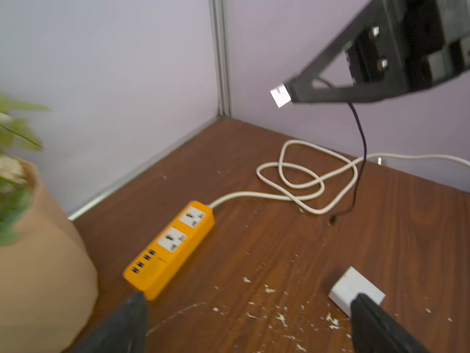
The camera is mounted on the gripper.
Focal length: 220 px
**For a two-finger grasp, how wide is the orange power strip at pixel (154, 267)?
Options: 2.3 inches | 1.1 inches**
2.3 inches

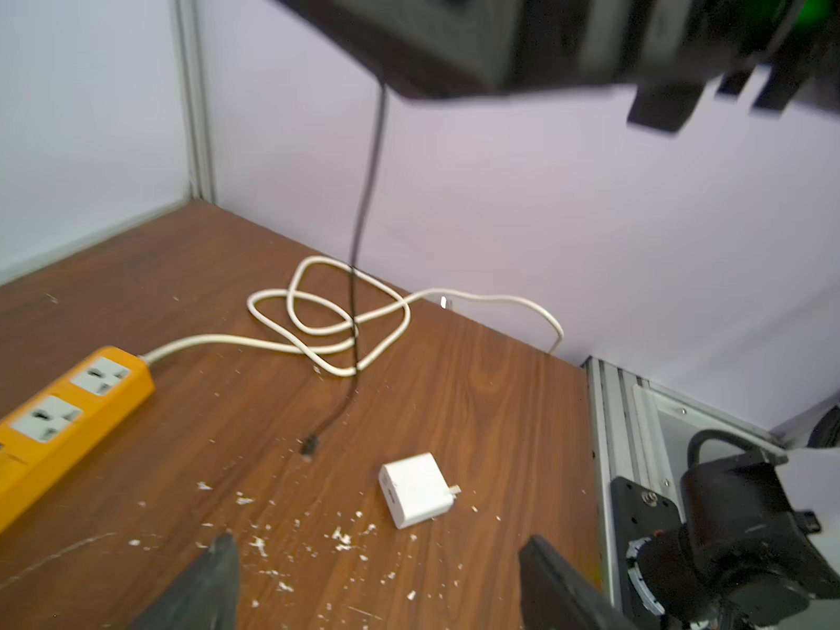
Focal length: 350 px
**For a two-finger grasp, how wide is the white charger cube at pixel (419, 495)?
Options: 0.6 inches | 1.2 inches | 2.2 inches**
2.2 inches

